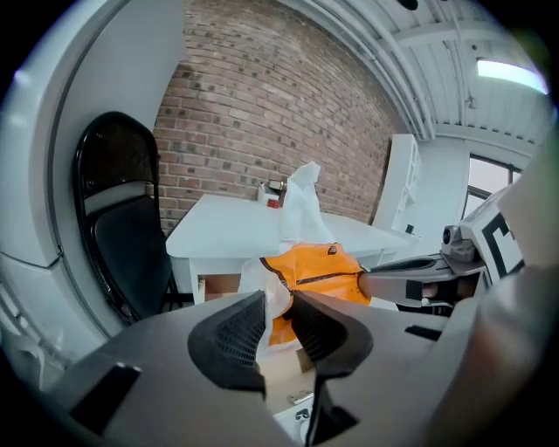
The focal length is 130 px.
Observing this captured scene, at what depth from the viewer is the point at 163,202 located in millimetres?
566

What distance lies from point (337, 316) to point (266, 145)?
32.80 inches

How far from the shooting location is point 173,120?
0.454 metres

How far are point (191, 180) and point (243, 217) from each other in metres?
0.464

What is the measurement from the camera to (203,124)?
1.739ft

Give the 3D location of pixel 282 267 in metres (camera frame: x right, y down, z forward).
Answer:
(0.003, 0.039, 0.111)

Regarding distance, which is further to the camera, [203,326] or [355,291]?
[355,291]

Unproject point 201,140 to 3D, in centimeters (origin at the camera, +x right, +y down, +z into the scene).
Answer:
(-40.0, -42.3, 55.7)

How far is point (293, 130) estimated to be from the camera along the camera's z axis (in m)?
0.745

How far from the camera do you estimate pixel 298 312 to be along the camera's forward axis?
95mm

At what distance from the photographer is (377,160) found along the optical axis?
4.041ft

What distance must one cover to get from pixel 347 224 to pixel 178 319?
2.769 ft

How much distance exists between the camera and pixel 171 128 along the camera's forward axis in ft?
1.526

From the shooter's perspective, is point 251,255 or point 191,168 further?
point 191,168

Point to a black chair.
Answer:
(123,235)

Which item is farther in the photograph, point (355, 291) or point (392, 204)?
point (392, 204)

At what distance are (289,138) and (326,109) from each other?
1.397ft

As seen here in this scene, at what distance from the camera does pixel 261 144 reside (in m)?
0.697
